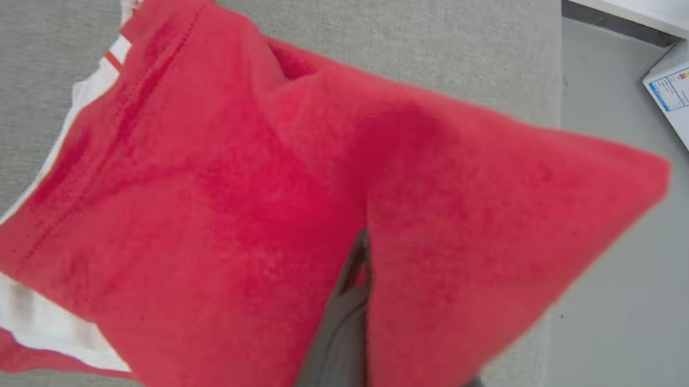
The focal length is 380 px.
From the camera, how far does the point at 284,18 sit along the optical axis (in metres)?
0.21

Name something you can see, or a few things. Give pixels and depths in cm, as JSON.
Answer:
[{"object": "grey floor", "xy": [642, 329], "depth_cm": 62.3}, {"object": "garment", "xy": [216, 213], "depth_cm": 16.8}]

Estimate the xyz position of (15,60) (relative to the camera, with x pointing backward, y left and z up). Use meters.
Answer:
(-0.179, 0.148, 0.060)

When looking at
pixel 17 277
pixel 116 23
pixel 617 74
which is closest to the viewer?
pixel 17 277

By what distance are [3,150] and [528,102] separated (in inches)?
11.05

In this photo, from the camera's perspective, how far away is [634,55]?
654 mm

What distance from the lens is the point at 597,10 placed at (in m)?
0.61

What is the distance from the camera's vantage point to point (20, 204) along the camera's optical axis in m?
0.17

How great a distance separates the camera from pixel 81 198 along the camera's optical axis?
174 mm

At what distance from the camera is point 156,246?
0.17 metres

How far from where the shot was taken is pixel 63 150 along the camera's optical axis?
0.18 metres

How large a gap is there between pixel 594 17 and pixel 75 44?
2.526 feet

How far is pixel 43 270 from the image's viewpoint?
0.535 feet

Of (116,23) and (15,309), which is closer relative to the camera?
(15,309)

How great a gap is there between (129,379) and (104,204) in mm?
82

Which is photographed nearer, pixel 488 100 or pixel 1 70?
pixel 1 70

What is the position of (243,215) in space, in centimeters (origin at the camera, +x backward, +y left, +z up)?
(-16.6, 4.4, -0.9)

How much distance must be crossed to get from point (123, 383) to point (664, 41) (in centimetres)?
92.9
